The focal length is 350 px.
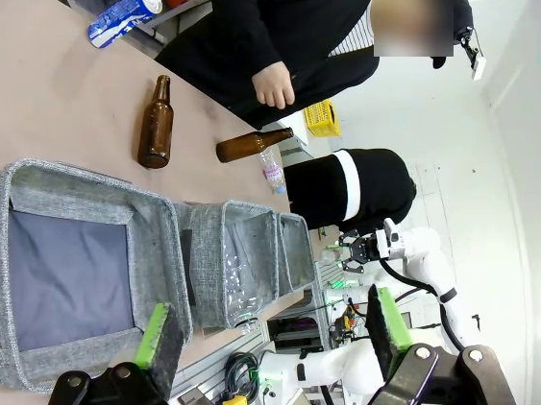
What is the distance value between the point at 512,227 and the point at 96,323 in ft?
11.91

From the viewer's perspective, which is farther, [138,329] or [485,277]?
[485,277]

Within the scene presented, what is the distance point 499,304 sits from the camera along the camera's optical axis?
9.587 feet

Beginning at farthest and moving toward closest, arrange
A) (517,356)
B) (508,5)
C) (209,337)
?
(517,356), (508,5), (209,337)

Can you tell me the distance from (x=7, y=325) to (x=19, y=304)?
0.09 m

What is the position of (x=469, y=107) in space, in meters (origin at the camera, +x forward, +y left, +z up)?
(3.054, -2.020, 0.976)

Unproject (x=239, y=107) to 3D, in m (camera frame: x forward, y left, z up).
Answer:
(0.989, 0.088, 0.279)

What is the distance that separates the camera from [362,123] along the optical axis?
11.654 feet

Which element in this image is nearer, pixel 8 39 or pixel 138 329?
pixel 8 39

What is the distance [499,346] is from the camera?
2893 mm

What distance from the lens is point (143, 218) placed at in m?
0.51

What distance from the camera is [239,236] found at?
0.82 meters

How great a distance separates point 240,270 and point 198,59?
0.53 metres

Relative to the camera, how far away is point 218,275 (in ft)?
1.77

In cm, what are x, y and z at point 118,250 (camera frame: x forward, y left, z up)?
(46.8, 21.9, -6.9)

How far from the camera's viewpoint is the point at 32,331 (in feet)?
1.00

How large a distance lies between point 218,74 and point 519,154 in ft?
9.71

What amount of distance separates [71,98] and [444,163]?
11.289ft

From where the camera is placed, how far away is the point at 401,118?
3379 mm

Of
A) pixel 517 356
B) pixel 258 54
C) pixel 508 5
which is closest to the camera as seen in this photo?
pixel 258 54

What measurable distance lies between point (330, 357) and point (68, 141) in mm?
933

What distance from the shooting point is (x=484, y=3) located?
5.763ft

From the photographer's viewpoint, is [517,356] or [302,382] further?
[517,356]
